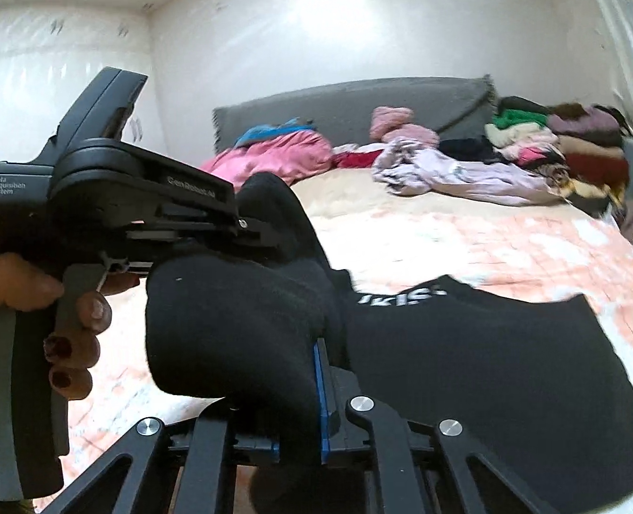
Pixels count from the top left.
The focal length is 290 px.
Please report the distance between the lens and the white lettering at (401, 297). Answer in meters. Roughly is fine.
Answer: 0.29 m.
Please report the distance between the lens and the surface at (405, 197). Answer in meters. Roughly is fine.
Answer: 0.83 m.
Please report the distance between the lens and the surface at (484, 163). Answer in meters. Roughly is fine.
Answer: 1.40 m.
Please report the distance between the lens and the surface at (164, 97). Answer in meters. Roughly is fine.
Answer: 2.32 m.
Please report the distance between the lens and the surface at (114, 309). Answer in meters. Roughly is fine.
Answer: 0.38 m.
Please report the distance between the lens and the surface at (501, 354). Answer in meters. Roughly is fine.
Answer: 0.19 m.
